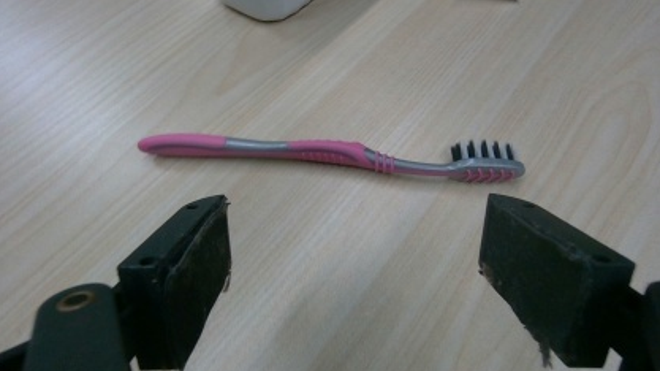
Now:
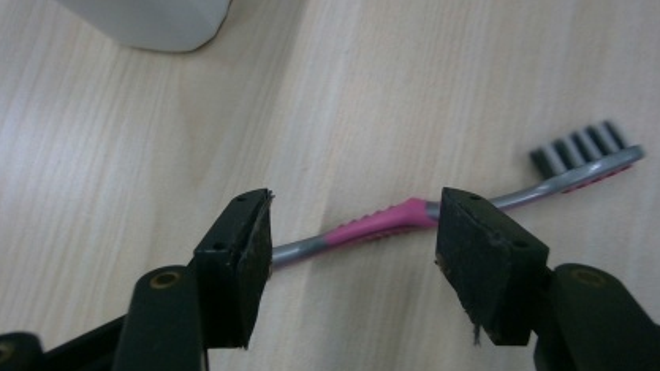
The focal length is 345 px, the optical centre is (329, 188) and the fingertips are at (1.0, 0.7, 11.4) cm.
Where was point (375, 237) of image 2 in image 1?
[321, 158]
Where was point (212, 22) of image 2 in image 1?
[286, 9]
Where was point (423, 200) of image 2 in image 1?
[364, 146]
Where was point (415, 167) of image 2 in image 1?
[373, 134]
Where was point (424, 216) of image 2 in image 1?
[361, 154]
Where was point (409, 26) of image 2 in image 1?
[409, 58]
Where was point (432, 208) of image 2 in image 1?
[369, 152]
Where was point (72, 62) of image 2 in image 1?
[182, 1]
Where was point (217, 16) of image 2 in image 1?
[291, 8]
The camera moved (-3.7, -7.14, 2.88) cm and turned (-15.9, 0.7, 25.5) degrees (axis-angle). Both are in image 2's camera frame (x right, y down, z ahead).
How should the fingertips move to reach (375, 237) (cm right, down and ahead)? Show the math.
Match in image 1: (321, 158)
Lens distortion: small
With the camera's turn undone = (321, 158) rotated by (15.9, -0.7, -25.5) degrees = (281, 68)
Shift in y = 68 − 237 = -169 px
Pixels from centre = 68 − 188 = -120 px
Depth = (focal length × move down − pixels from centre × move ahead) / shift = (345 × (-7.14) − (-120) × 2.88) / (-169) = (-2463.3 − (-345.6)) / (-169) = -2117.7 / (-169) = 12.5 cm
Right of the camera = (x − centre x) × depth / focal length = (375 − 329) × 12.5 / 345 = 1.7 cm
Down from the camera = (y − centre y) × depth / focal length = (237 − 188) × 12.5 / 345 = 1.8 cm
Offset = (right, down, depth) − fingertips = (1.7, 1.8, 12.5) − (1.0, 0.7, 11.4) = (0.7, 1.1, 1.1) cm
Between the fingers? maybe
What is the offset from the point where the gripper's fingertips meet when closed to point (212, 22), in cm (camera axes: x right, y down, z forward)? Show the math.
Match in image 1: (286, 9)
Lens distortion: small
With the camera's turn undone = (286, 9) rotated by (15.9, -0.7, -25.5) degrees = (161, -86)
Shift in y = -86 − 22 = -108 px
Pixels from centre = -86 − 188 = -274 px
Depth = (focal length × move down − pixels from centre × move ahead) / shift = (345 × (-7.14) − (-274) × 2.88) / (-108) = (-2463.3 − (-789.12)) / (-108) = -1674.18 / (-108) = 15.5 cm
Right of the camera = (x − centre x) × depth / focal length = (212 − 329) × 15.5 / 345 = -5.3 cm
Down from the camera = (y − centre y) × depth / focal length = (22 − 188) × 15.5 / 345 = -7.5 cm
Offset = (right, down, depth) − fingertips = (-5.3, -7.5, 15.5) − (1.0, 0.7, 11.4) = (-6.3, -8.2, 4.1) cm
Between the fingers? no
